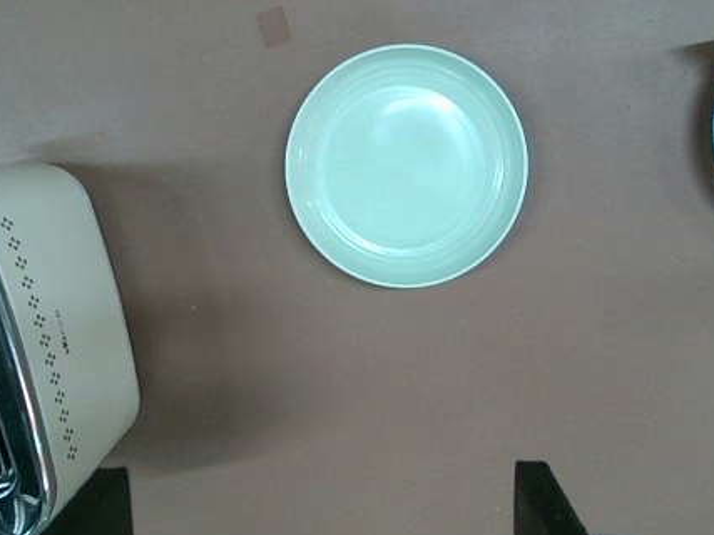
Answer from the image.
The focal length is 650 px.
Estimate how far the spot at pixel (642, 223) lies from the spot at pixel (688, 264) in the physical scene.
2.2 in
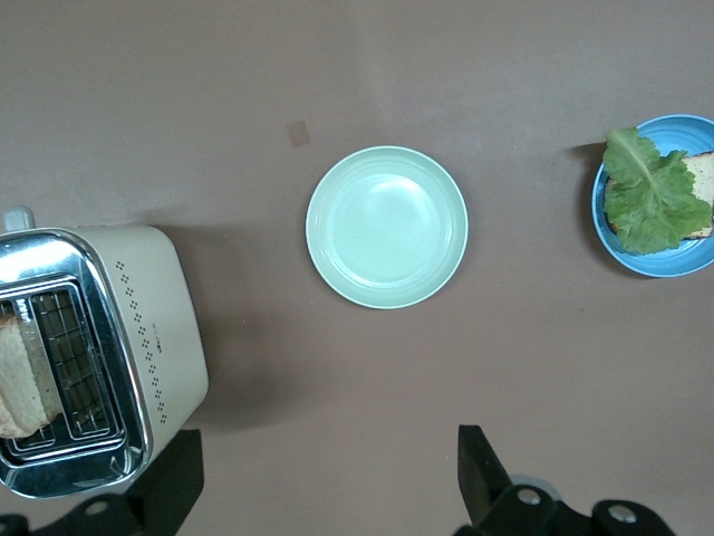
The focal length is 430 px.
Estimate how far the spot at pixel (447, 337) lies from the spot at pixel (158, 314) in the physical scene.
13.8 in
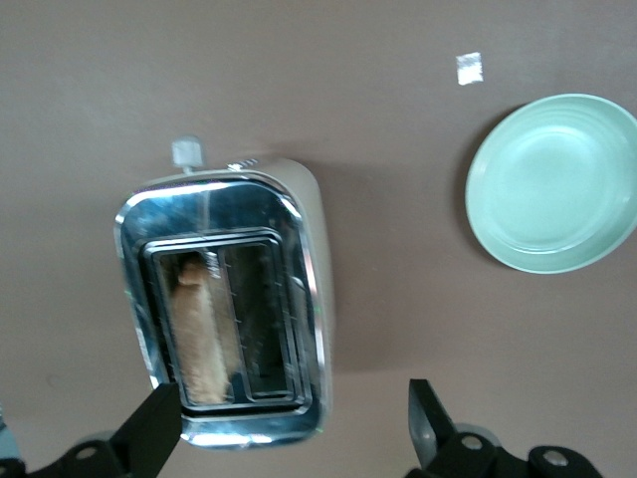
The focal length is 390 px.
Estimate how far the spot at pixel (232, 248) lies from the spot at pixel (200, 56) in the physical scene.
10.0 in
